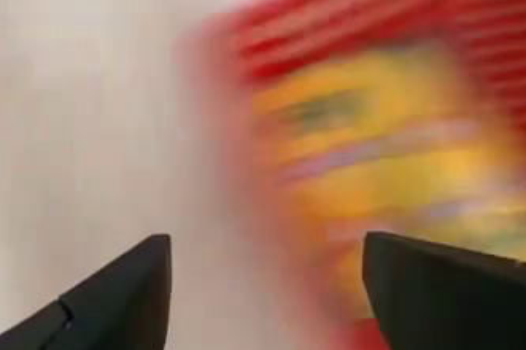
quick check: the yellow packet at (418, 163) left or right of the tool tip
right
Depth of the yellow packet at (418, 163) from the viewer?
0.189 metres
